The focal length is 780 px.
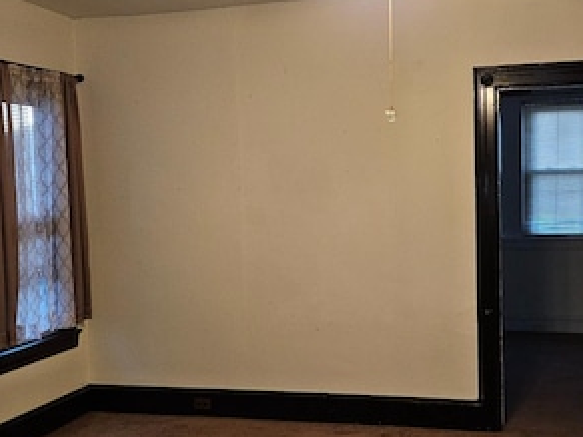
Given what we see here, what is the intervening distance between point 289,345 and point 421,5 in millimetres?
2144

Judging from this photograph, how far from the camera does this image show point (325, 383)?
4.66 metres

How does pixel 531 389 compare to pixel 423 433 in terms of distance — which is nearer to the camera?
pixel 423 433

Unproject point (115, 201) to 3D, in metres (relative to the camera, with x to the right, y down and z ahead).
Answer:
(-1.12, -0.11, 5.00)

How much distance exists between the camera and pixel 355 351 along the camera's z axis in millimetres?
4603

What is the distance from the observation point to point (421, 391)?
4.48 meters

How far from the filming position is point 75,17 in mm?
4922

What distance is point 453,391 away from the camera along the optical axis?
14.5 ft

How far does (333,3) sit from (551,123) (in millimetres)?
3234

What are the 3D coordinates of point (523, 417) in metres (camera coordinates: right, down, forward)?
(1.38, 1.19, 4.55)

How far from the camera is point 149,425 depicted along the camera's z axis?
15.4 feet

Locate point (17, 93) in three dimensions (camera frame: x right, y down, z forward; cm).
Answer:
(-150, -68, 432)

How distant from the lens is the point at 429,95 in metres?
4.39

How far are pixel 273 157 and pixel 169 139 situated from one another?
691 millimetres

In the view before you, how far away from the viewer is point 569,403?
15.8 ft

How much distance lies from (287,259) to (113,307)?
1217 mm

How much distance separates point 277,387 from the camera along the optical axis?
4754mm

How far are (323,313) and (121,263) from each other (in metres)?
1.36

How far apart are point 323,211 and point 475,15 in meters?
1.41
